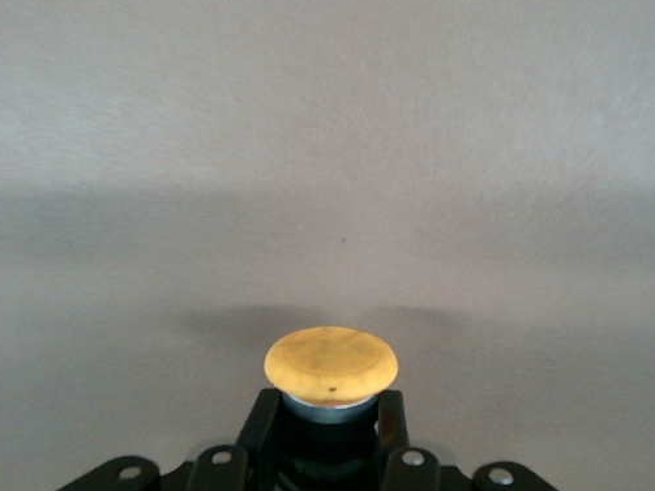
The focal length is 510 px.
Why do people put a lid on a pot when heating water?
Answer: The lid traps heat and steam, so the water boils sooner.
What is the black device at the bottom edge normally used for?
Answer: Gripping or picking things up
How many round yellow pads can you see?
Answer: One
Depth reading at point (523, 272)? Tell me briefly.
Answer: Around 20 cm.
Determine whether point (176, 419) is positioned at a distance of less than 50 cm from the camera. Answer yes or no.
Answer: yes
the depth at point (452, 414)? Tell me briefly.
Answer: Approximately 22 cm.
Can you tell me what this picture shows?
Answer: A black gripper with a rounded yellow pad pokes up from the bottom edge in front of a plain, softly lit grey surface.
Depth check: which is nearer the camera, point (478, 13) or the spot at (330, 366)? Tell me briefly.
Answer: Going with the spot at (330, 366).
